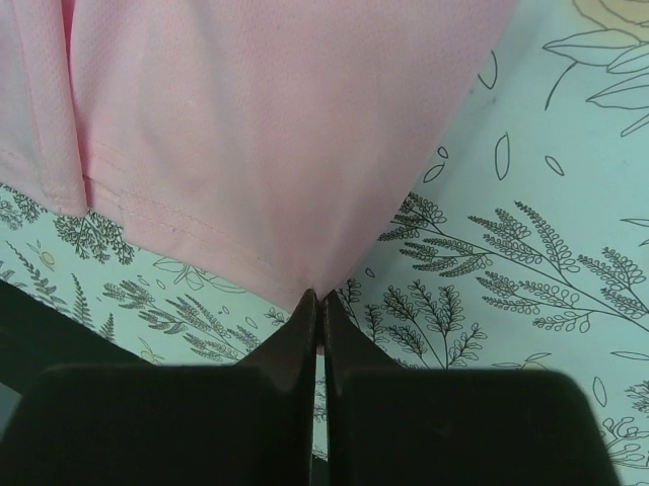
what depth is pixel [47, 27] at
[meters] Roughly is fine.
0.13 m.
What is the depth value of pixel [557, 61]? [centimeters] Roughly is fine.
10 cm.
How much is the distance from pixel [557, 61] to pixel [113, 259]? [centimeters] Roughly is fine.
19 cm.
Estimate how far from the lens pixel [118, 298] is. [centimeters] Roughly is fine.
20 cm.
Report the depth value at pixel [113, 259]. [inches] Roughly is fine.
7 in.
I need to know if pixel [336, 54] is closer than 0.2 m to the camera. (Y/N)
Y.
